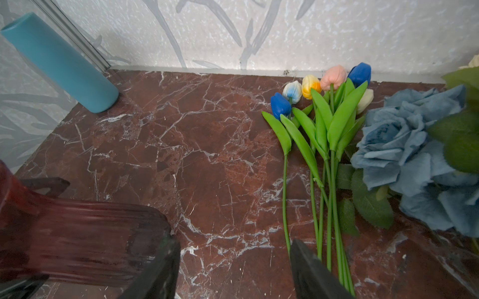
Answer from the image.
Query: what's the in-plane offset to the blue tulip @ (280,104) from the tool tip's line
[cm] No need to be exact.
Result: right by 8, then up by 2
Query: what's the in-plane offset to the pink tulip @ (335,76) from the tool tip's line
[cm] No need to be exact.
Result: right by 16, then up by 7
Query: How far to the left or right of where the gripper is pointing is the thin green tulip stem @ (285,169)? [cm] No need to be exact.
Result: right by 8
Query: how far do the fingers have to go forward to get to the blue tulip @ (280,104)
[cm] No need to be exact.
Result: 24
Query: What depth would a depth sensor at the camera report for the thin green tulip stem @ (285,169)? [cm] No need to be exact.
Result: 27
